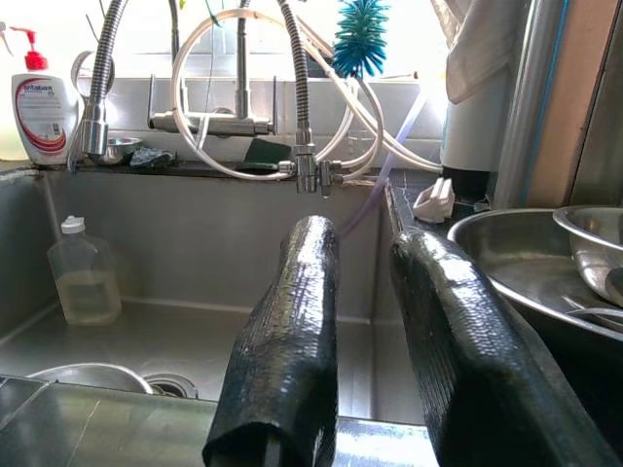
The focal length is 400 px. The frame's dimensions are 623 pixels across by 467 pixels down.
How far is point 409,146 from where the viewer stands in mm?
552

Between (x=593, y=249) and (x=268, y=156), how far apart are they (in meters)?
0.45

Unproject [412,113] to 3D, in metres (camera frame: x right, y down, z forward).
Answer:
(0.142, -0.160, 0.535)

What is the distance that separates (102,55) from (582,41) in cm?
43.8

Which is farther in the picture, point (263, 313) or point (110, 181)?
point (110, 181)

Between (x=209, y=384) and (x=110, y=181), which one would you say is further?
(x=110, y=181)

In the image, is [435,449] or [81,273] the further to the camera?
[81,273]

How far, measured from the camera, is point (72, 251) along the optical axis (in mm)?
560

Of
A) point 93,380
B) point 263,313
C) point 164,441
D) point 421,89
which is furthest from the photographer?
point 421,89

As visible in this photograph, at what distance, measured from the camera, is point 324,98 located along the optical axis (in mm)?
561

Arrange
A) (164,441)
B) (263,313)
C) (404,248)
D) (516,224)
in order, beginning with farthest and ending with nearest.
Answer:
1. (516,224)
2. (164,441)
3. (404,248)
4. (263,313)

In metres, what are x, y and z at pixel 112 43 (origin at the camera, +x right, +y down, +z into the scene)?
(-0.211, -0.194, 0.399)

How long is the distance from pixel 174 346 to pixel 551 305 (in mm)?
497

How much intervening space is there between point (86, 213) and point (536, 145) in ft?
2.07

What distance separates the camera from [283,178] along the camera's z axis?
0.55 metres

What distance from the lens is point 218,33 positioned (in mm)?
543

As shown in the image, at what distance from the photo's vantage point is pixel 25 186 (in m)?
0.56

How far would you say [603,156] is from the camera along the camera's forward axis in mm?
303

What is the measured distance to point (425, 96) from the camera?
0.53 metres

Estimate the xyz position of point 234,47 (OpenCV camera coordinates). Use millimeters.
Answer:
(-113, -264, 556)

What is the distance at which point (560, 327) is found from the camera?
0.518ft

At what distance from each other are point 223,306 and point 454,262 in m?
0.61

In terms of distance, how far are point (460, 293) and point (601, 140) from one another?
1.058ft
